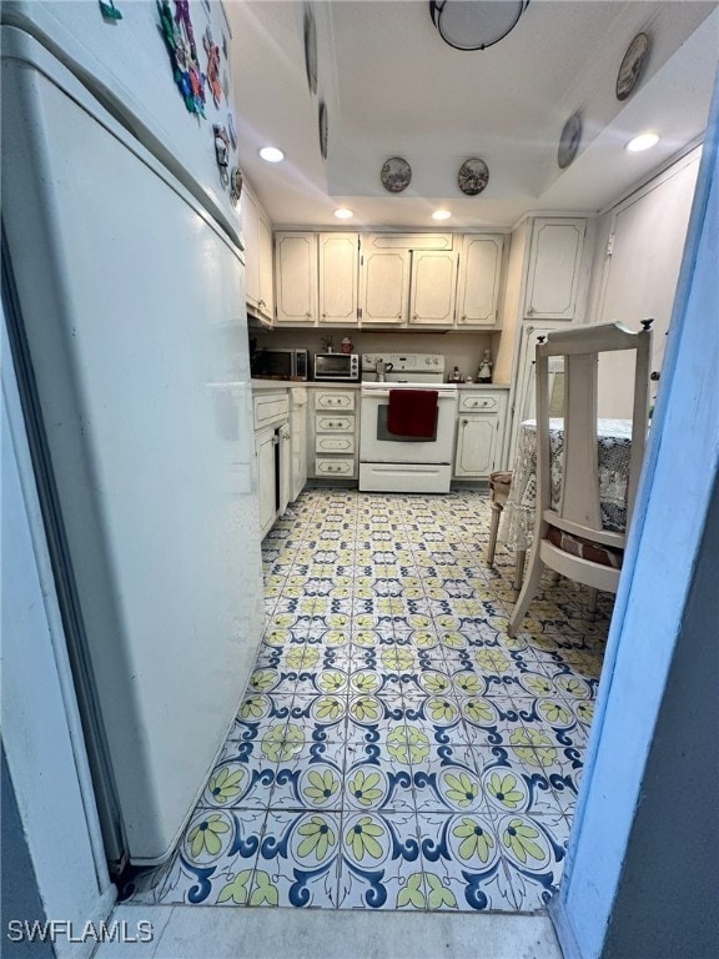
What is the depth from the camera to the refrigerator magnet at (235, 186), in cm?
98.4
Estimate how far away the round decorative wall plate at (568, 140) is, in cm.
225.2
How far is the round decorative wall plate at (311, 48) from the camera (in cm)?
160.2
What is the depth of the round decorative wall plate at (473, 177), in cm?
263.3
